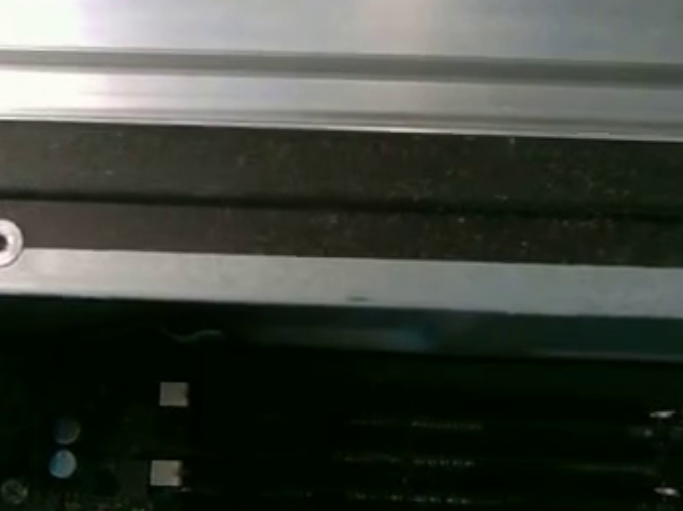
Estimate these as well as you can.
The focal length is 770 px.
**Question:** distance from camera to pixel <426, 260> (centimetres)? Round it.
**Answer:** 8 centimetres

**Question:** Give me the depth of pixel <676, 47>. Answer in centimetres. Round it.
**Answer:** 27 centimetres

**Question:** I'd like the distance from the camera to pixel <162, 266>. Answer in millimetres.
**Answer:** 79 millimetres

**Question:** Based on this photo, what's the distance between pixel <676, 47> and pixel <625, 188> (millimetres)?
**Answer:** 222 millimetres

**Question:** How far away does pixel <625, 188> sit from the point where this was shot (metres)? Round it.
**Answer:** 0.08 metres

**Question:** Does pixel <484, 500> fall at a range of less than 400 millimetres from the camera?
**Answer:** yes

